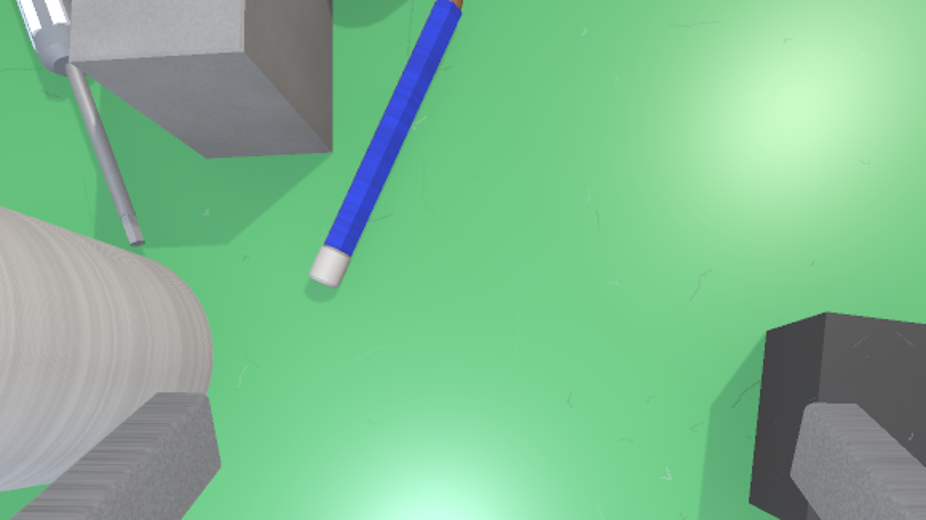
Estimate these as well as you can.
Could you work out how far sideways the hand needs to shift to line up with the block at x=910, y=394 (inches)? right: 4.0 inches
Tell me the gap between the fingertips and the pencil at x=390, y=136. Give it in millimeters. about 138 millimeters
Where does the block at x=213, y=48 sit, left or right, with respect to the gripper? left
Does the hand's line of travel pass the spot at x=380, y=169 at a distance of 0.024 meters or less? no
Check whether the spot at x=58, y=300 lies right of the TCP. no
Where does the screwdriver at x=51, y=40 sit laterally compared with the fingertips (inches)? left: 6.0 inches
